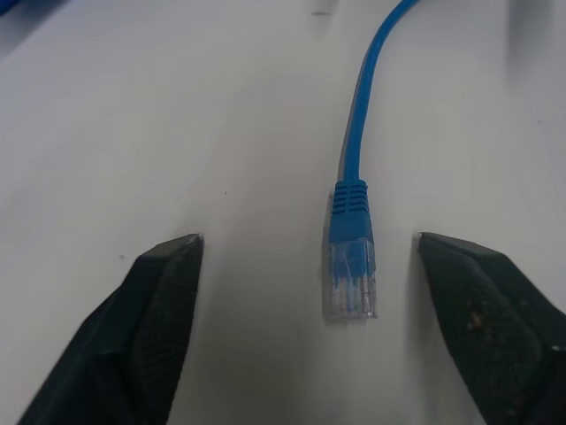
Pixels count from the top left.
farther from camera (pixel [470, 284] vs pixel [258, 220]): pixel [258, 220]
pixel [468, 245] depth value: 8 cm
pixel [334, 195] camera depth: 11 cm
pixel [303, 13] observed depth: 15 cm
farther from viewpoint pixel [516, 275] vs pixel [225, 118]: pixel [225, 118]
